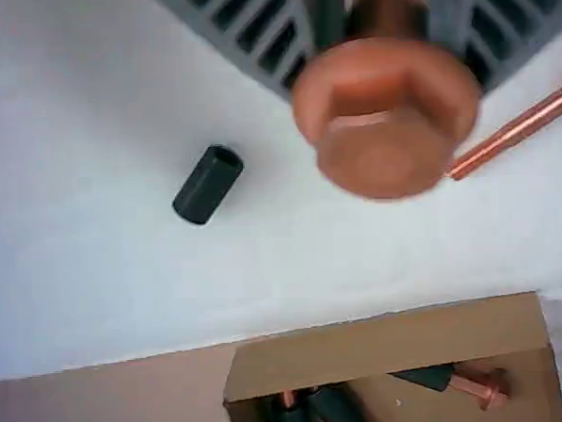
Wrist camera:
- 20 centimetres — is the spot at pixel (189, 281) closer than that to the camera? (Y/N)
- N
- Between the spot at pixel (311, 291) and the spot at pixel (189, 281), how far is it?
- 8.0 centimetres
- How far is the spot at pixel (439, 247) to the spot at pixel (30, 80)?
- 27.2 centimetres
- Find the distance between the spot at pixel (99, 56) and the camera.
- 25.0 centimetres
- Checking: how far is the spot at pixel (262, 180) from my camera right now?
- 27.3 centimetres
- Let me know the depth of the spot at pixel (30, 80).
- 25.8 centimetres
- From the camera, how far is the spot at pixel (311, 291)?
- 27.6 centimetres
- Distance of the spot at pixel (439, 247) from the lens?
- 26.9 centimetres
